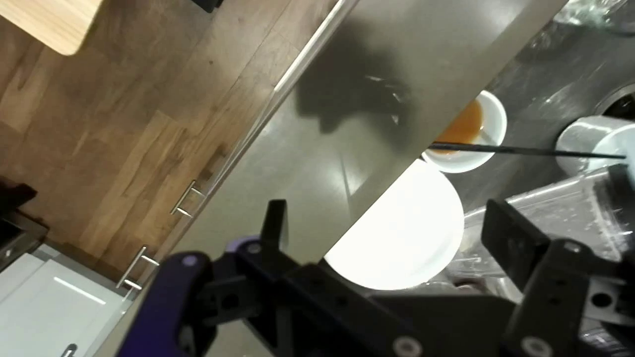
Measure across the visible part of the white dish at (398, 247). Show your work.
True span ≈ 15.0 cm
Edges: (361, 285), (453, 188)
Span in the image = √((453 − 361)² + (285 − 188)²) = 134 px
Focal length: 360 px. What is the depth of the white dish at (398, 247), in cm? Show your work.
Distance = focal length × true span / span in the image = 360 × 15.0 / 134 = 40.3 cm
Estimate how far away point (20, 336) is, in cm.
109.4
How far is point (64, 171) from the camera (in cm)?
127.1
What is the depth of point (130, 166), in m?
1.266
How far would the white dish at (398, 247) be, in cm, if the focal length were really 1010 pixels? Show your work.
Distance = focal length × true span / span in the image = 1010 × 15.0 / 134 = 113.1 cm
